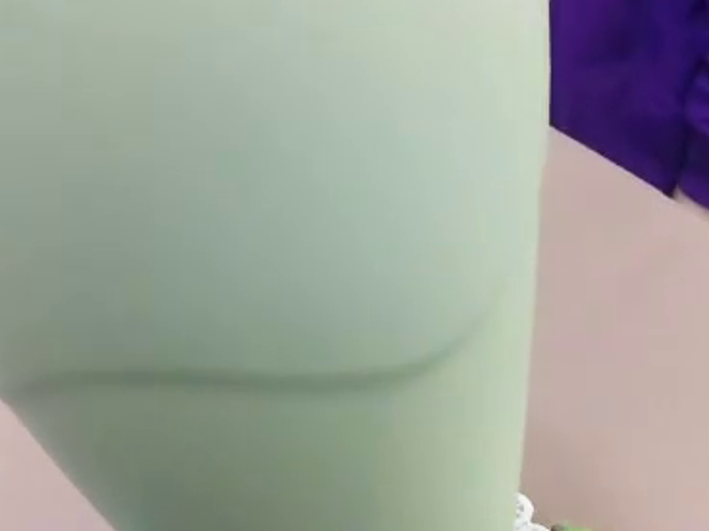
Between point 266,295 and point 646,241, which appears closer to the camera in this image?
point 266,295

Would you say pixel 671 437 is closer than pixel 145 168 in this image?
No

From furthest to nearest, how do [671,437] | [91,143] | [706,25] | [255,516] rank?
[706,25], [671,437], [255,516], [91,143]

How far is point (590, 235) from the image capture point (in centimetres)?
24.6

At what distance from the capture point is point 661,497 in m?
0.152

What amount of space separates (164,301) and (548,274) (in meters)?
0.197

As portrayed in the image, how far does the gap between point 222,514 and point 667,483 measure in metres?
0.128

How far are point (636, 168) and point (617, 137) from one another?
0.028 meters

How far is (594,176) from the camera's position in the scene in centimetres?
28.0

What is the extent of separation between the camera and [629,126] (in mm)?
505

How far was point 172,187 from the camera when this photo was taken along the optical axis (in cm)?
4.7

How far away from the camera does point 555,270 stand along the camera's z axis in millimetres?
234

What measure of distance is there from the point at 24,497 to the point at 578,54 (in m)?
0.477

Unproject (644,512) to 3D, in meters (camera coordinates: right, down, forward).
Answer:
(0.070, 0.057, 0.150)

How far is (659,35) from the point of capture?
1.498 feet

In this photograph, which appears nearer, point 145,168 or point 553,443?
point 145,168

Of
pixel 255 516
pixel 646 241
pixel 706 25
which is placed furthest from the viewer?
pixel 706 25

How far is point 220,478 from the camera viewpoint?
6.5 cm

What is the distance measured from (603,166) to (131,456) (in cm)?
26.2

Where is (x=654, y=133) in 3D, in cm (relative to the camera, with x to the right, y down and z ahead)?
(22.5, -10.4, 49.3)

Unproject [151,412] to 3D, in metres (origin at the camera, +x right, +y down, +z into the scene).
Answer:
(-0.018, 0.013, 0.060)

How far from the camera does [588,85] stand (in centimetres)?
51.4

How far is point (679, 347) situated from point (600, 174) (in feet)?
0.359
